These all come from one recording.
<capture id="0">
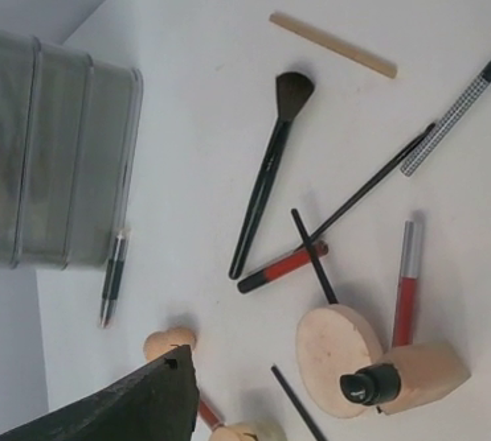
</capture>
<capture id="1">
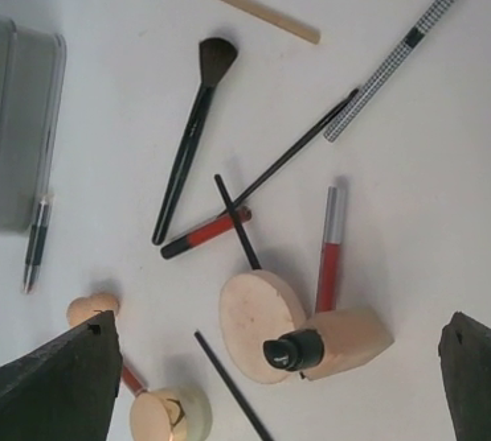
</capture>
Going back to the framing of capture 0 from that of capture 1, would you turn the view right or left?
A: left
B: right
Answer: A
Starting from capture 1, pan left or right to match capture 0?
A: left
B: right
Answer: A
